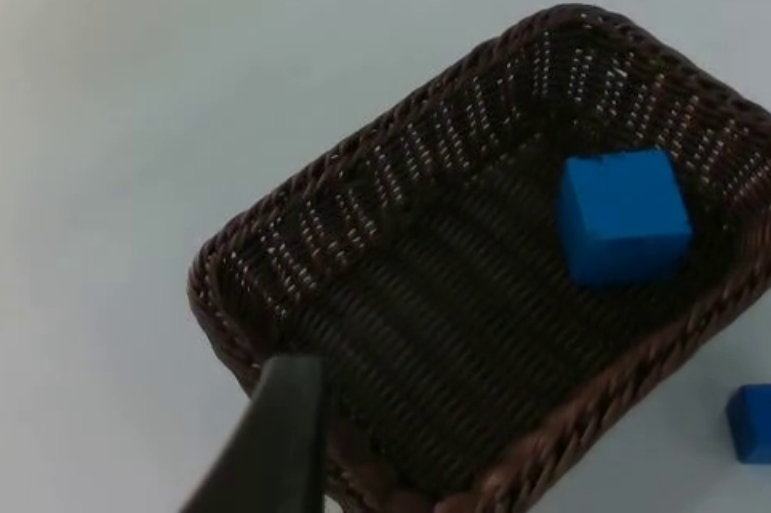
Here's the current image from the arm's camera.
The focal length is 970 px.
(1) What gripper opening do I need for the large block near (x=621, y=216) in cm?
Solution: 6.4
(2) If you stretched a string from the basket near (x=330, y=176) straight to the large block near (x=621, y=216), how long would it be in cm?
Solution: 14.6
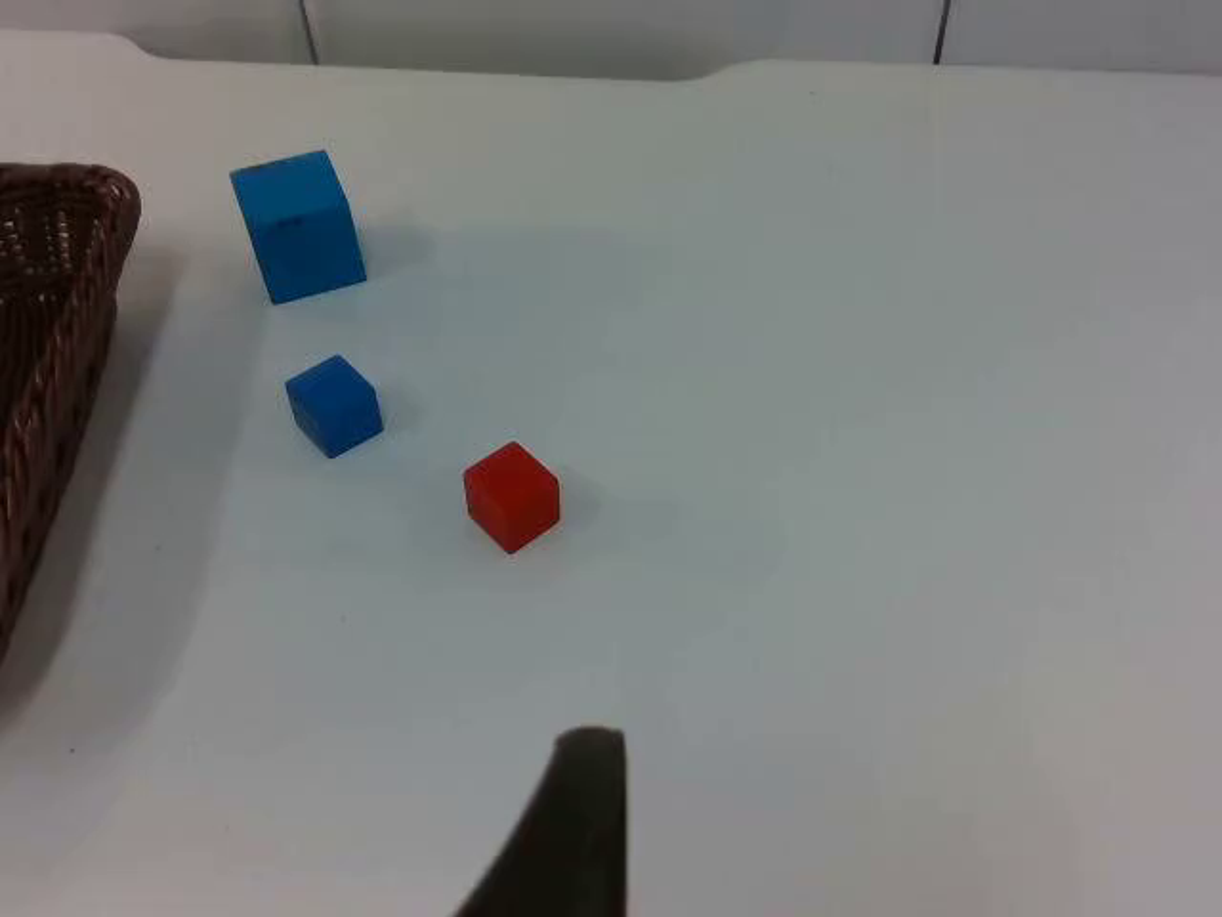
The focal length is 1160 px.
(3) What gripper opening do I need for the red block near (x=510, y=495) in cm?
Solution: 4.3
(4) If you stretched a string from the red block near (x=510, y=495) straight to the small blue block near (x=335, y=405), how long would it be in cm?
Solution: 9.6
